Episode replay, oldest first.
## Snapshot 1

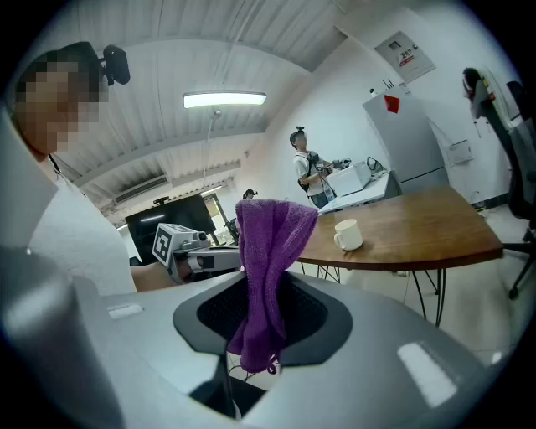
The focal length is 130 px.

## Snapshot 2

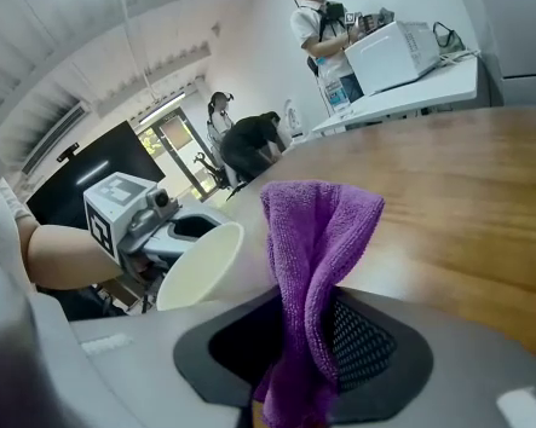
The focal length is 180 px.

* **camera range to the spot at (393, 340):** 5cm
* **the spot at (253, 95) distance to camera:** 303cm
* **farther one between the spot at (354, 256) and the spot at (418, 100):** the spot at (418, 100)
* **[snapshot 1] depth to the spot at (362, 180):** 113cm
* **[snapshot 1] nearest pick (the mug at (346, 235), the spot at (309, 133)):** the mug at (346, 235)
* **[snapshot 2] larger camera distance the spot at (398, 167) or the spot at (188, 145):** the spot at (188, 145)
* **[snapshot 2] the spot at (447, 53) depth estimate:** 53cm
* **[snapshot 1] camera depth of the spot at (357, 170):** 110cm
